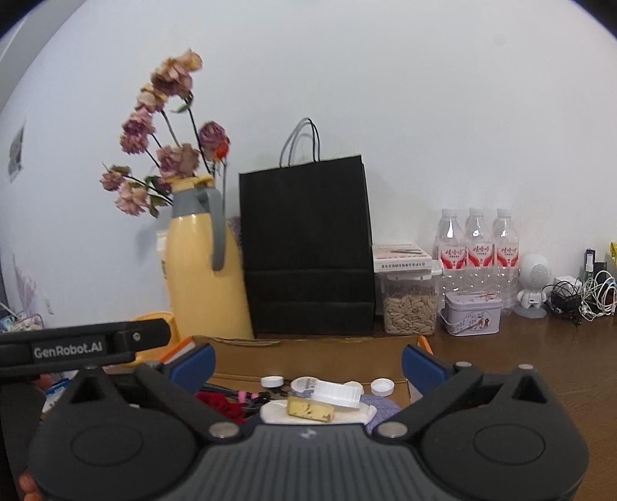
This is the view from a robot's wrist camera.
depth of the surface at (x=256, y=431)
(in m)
Roughly 0.055m from the viewpoint.
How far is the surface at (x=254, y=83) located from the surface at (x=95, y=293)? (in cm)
Straight line: 95.0cm.
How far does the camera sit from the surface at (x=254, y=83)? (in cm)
Approximately 57.8cm.
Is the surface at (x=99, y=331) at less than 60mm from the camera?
no
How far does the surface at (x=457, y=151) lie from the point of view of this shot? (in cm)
50.9cm from the camera.
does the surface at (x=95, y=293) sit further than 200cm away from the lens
no
